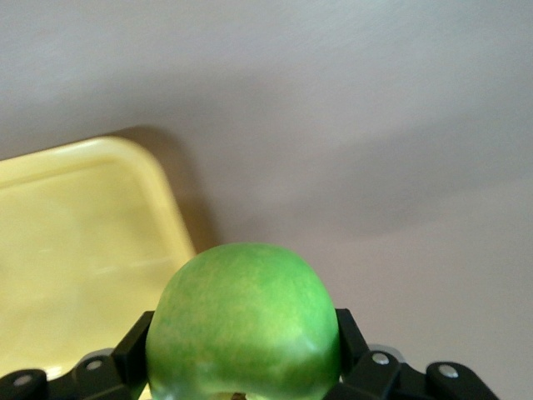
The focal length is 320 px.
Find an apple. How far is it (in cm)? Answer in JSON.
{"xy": [243, 325], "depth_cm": 10.9}
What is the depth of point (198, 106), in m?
0.234
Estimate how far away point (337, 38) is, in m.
0.217
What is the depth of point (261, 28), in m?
0.213
